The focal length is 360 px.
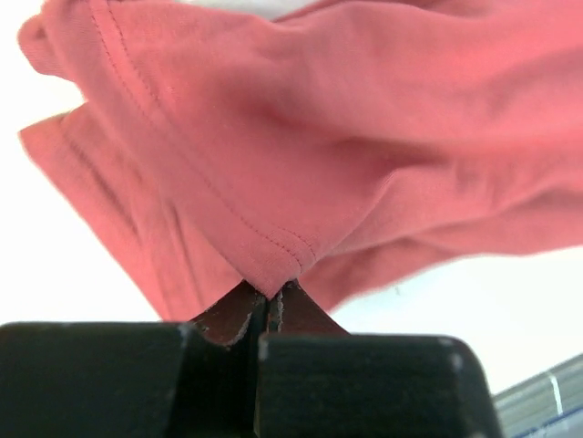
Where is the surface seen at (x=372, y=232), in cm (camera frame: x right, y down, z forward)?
(3.9, 0.5, 17.1)

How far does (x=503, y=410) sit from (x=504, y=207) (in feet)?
0.78

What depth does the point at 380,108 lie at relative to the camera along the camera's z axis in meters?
0.14

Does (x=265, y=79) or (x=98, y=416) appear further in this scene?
(x=265, y=79)

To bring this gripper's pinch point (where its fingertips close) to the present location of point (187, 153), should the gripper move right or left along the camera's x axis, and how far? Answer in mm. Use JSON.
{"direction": "left", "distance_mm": 32}

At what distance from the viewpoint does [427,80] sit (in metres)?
0.15

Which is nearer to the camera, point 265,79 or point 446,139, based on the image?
point 265,79

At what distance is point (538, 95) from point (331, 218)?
10.7cm

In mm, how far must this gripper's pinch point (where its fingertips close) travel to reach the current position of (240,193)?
33

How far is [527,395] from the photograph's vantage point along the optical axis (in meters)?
0.32

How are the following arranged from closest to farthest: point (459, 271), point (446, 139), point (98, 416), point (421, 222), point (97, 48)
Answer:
point (98, 416) → point (97, 48) → point (446, 139) → point (421, 222) → point (459, 271)

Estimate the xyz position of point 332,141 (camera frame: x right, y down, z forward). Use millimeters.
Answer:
(17, -33, 148)

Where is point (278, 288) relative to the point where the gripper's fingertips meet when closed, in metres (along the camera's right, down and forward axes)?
(0.002, 0.002, -0.045)

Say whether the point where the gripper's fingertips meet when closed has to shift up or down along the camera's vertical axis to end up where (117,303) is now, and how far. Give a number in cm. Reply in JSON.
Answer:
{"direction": "down", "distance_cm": 2.9}

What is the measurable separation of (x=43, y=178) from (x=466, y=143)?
0.635ft

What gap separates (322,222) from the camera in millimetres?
149

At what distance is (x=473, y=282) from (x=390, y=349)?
238 mm

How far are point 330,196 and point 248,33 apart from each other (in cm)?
7.0

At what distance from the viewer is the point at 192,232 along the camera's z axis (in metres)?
0.17

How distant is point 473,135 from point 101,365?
6.38 inches

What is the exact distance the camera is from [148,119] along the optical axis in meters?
0.13

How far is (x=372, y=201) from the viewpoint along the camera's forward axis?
0.516 feet

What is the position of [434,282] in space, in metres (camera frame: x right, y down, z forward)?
(0.095, 0.040, 0.233)

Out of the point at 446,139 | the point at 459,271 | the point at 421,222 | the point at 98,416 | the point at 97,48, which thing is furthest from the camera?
the point at 459,271

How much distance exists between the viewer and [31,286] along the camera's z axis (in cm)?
18.7

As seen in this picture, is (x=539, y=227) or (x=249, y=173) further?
(x=539, y=227)

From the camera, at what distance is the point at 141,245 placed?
17.4cm
